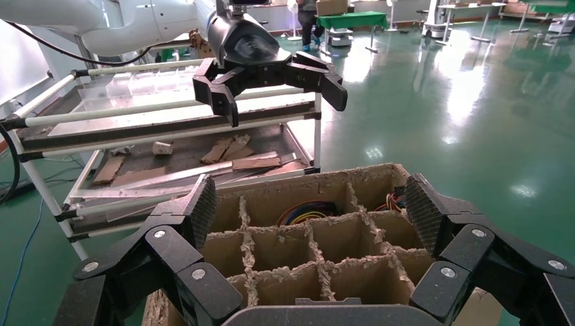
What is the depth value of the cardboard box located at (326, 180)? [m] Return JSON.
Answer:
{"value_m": 0.523}
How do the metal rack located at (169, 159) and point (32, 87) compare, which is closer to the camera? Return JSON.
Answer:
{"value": "metal rack located at (169, 159)"}
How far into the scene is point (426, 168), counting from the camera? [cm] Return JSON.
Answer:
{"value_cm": 219.1}
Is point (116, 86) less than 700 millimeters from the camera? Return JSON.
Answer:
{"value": false}
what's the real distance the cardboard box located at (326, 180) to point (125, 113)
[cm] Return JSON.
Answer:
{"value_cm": 84.3}
